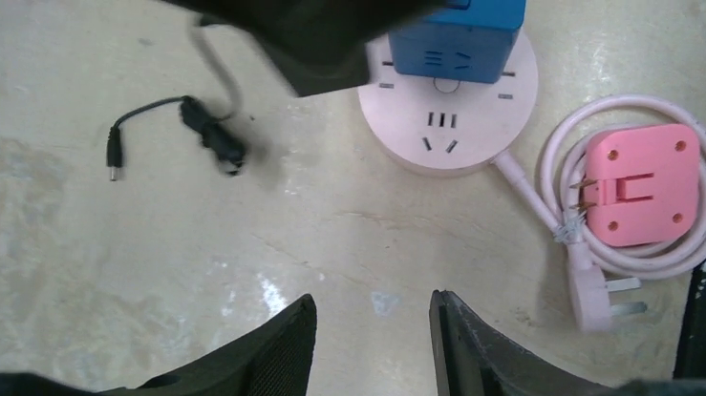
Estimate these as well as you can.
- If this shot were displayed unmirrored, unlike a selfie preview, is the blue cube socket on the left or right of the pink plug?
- left
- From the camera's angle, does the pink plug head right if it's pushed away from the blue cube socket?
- yes
